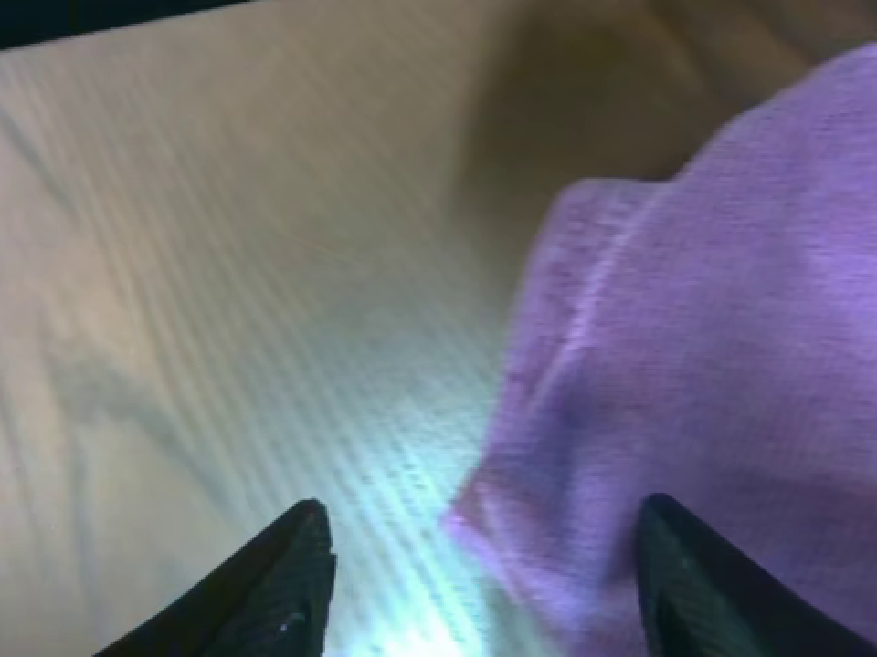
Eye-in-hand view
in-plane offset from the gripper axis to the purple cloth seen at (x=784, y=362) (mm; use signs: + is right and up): [52, 25]
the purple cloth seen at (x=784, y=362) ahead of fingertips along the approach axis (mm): 16
